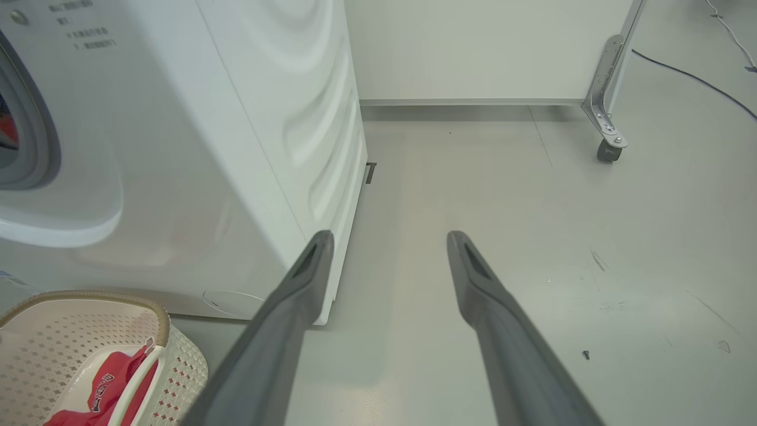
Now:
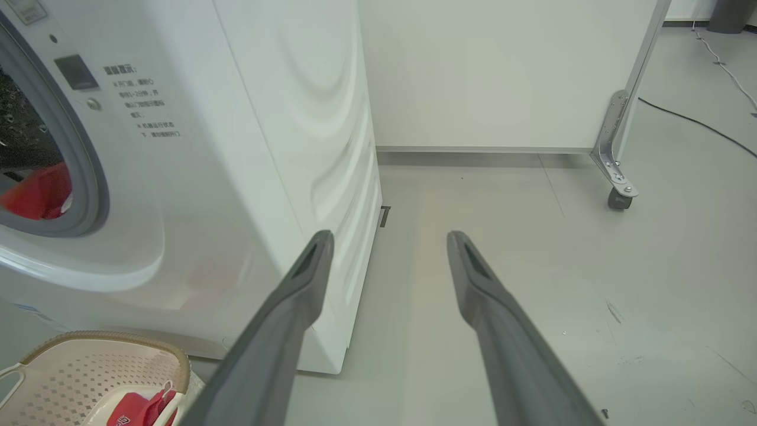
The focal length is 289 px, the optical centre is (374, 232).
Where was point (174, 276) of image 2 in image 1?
[140, 224]
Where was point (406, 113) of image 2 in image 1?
[391, 61]
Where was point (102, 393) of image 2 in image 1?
[86, 354]
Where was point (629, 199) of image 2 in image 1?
[619, 150]
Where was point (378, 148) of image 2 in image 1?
[362, 100]
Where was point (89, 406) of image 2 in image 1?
[73, 367]
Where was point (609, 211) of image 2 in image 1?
[598, 163]
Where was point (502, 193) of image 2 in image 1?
[491, 147]
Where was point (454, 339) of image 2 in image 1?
[440, 290]
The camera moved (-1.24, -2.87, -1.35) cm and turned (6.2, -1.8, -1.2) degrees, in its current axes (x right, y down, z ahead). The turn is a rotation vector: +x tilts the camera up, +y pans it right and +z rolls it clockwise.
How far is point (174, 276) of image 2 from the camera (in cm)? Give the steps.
Match in image 1: (140, 224)
Lens distortion: small
Corrected for the turn = (140, 224) rotated by (-6.2, 1.8, 1.2) degrees = (154, 250)
Shift in y = 250 - 276 = -26 px
Pixels from centre = 250 - 232 = 18 px
Depth = (focal length · move down - pixels from centre · move ahead) / shift = (289 · (-2.87) - 18 · (-1.35)) / (-26) = (-829.43 - (-24.3)) / (-26) = -805.13 / (-26) = 31.0 cm
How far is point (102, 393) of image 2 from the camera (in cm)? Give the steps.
Match in image 1: (86, 354)
Lens distortion: too large to triangulate
Depth by eye ≈ 47.9 cm
